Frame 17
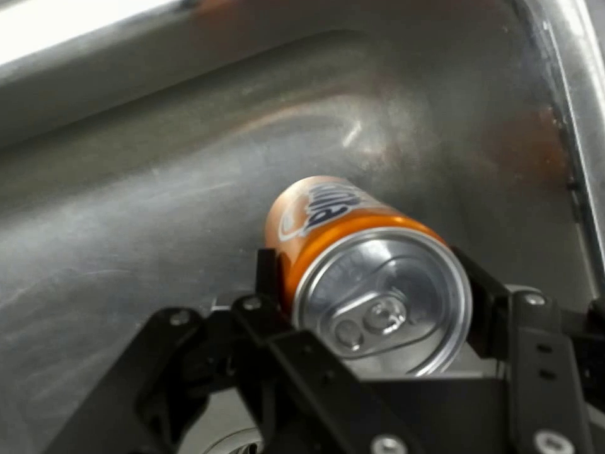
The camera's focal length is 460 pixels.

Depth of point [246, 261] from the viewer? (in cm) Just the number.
26.5
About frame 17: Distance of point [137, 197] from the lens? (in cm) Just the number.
24.9
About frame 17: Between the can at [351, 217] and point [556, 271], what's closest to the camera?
can at [351, 217]
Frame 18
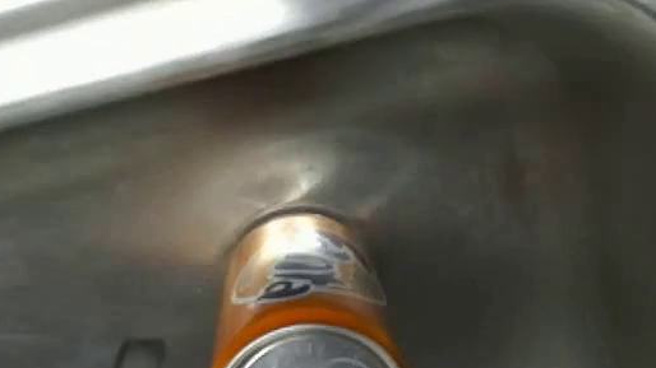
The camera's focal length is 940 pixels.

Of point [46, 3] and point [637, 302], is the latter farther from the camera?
yes
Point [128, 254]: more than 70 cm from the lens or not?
no
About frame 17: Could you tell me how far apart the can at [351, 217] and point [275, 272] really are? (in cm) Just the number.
3.0
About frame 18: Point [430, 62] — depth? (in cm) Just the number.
30.7
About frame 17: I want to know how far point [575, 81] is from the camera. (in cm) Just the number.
15.9
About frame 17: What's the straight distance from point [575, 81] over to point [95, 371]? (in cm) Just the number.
27.6
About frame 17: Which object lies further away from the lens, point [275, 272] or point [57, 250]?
point [57, 250]
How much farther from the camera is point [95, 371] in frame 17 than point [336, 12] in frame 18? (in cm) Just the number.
7.7
